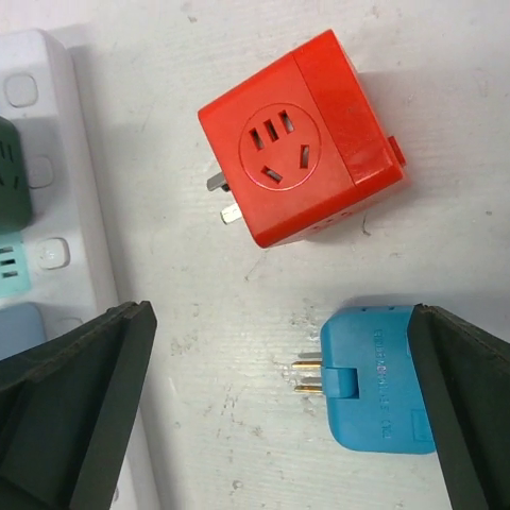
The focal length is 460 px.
In image terms, the vertical direction the red plug at (x=309, y=158) must move to reach the bright blue plug at (x=372, y=388) is down.
To line up with the gripper, the bright blue plug at (x=372, y=388) must be moved to the left in this image.
From the camera's view, the hand is located, with respect to the red plug at (x=309, y=158), on the left.
